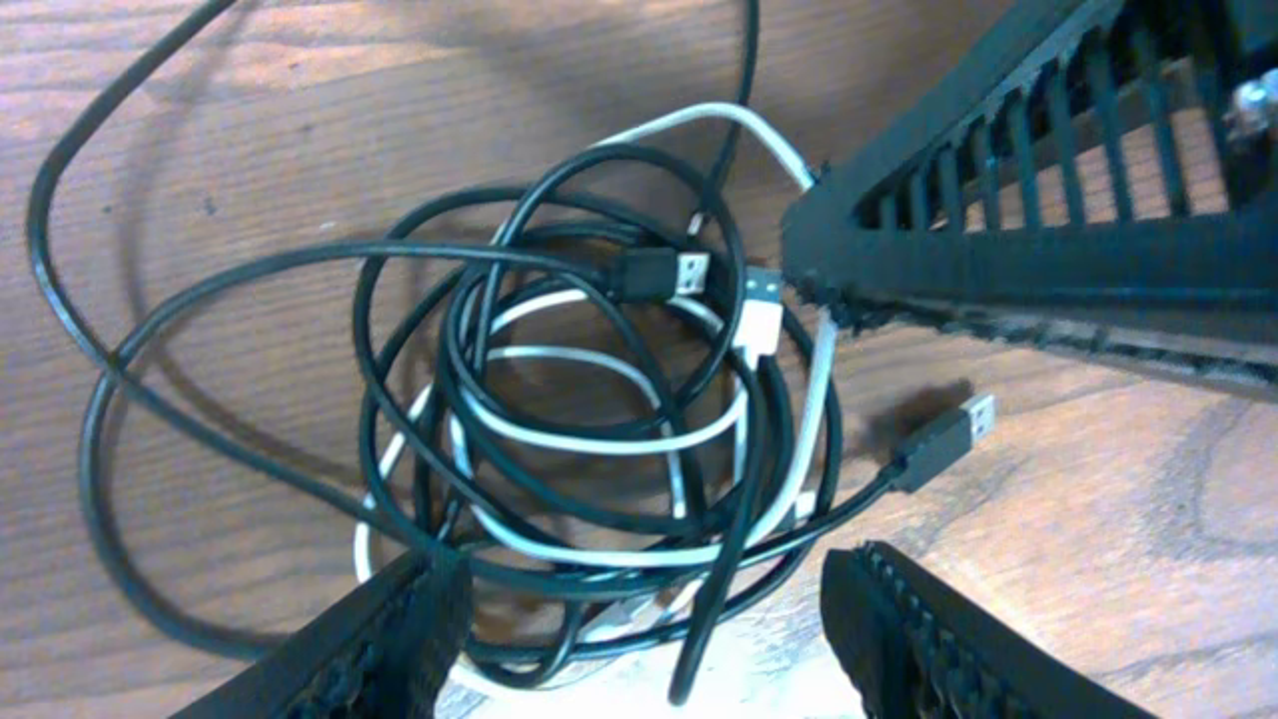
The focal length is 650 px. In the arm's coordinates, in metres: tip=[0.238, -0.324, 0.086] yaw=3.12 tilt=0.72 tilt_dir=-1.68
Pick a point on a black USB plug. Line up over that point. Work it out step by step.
Black USB plug: pixel (939, 446)
Where the gripper would land: (618, 565)
Gap right in the picture ≈ 0.091 m
Gap up in the picture ≈ 0.032 m
Picture right, in the arm's axes = (cos(yaw), sin(yaw)) = (cos(3.12), sin(3.12)) = (-1.000, 0.022)
Picture up, in the arm's axes = (-sin(yaw), cos(yaw)) = (-0.022, -1.000)
Move = gap right · picture right + gap up · picture up = 0.091 · (-1.000, 0.022) + 0.032 · (-0.022, -1.000) = (-0.092, -0.030) m
Goal = tip + move = (0.238, -0.324) + (-0.092, -0.030) = (0.146, -0.354) m
Length of the move = √((-0.092)² + (-0.030)²) = 0.097 m
Lined up to begin with (within 0.02 m)? 0.097 ≥ 0.02, so no
